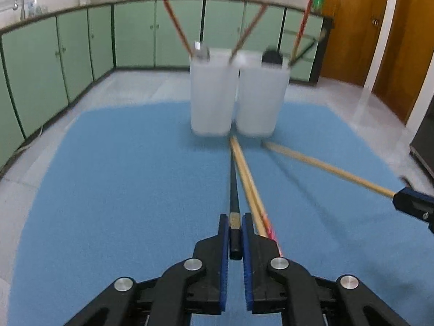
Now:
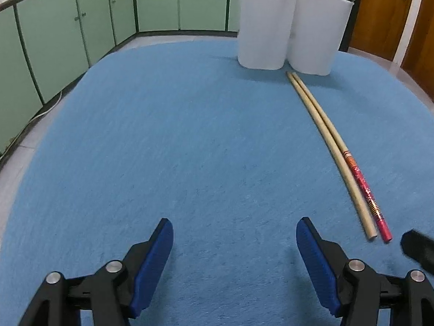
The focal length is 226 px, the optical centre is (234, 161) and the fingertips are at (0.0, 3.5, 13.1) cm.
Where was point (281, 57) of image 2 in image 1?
[228, 121]
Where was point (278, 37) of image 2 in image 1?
[223, 107]
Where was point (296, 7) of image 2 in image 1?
[237, 81]
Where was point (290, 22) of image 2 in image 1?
[233, 94]
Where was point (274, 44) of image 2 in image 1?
[220, 112]
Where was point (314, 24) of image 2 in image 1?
[255, 93]
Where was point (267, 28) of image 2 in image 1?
[212, 102]
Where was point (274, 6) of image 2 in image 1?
[217, 83]
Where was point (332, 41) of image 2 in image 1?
[273, 105]
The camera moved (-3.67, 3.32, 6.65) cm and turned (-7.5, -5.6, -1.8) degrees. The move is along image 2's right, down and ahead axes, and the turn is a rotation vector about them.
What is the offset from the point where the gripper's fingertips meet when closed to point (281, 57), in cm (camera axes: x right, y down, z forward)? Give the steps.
Same point in image 1: (228, 121)
Lens distortion: too large to triangulate
Depth ≈ 27.5 cm
Right of the camera ≈ 6.3 cm
Down from the camera ≈ -13.9 cm
Offset = (right, down, depth) − fingertips = (6.3, -13.9, 27.5) − (0.0, 3.5, 13.1) = (6.3, -17.4, 14.4) cm
Would the fingertips close on that exact spot? no
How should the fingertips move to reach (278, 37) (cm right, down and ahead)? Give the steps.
Same point in image 1: (223, 107)
Lens distortion: too large to triangulate
Depth ≈ 24.9 cm
Right of the camera ≈ 5.5 cm
Down from the camera ≈ -15.5 cm
Offset = (right, down, depth) − fingertips = (5.5, -15.5, 24.9) − (0.0, 3.5, 13.1) = (5.5, -19.0, 11.8) cm
Would the fingertips close on that exact spot? no
